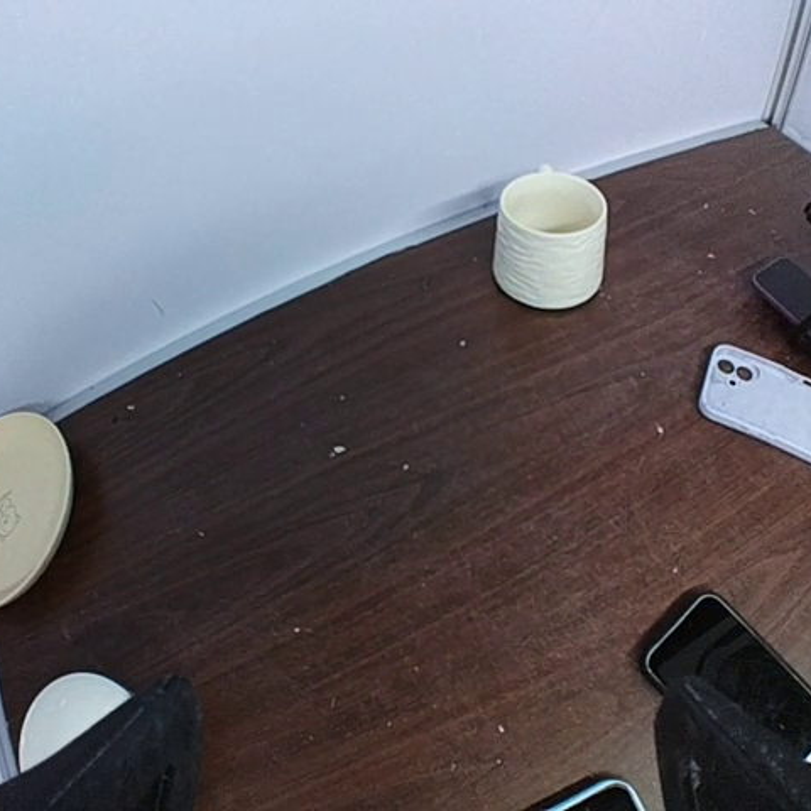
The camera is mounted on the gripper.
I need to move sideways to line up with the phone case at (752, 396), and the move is 10.6 inches to the right.
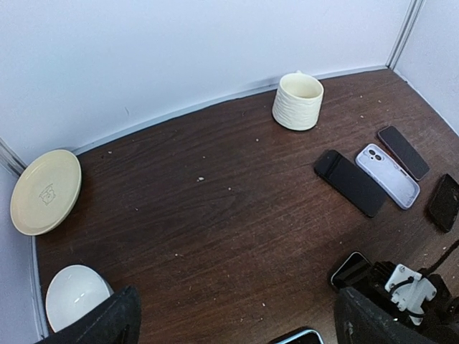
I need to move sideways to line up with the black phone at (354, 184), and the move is 8.6 inches to the right.
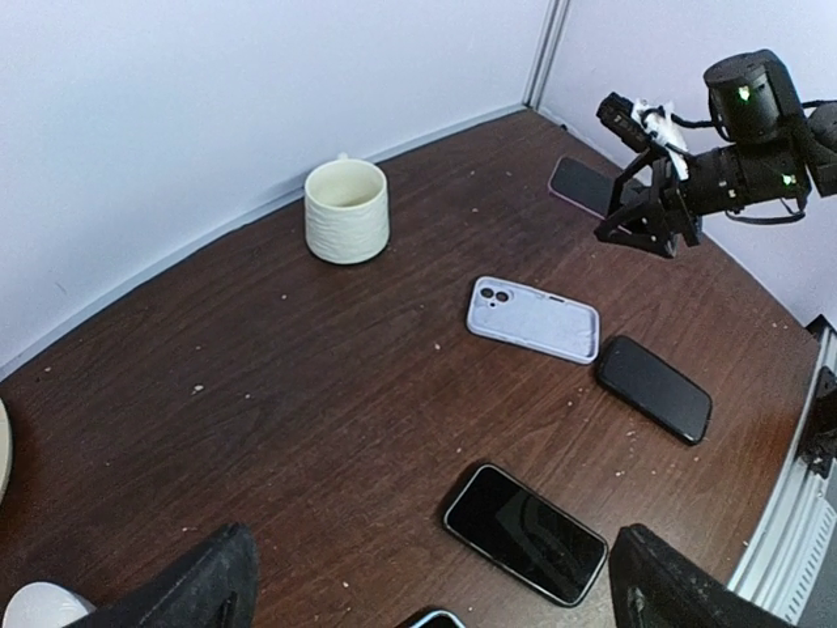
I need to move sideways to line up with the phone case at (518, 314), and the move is 3.7 inches to the right.
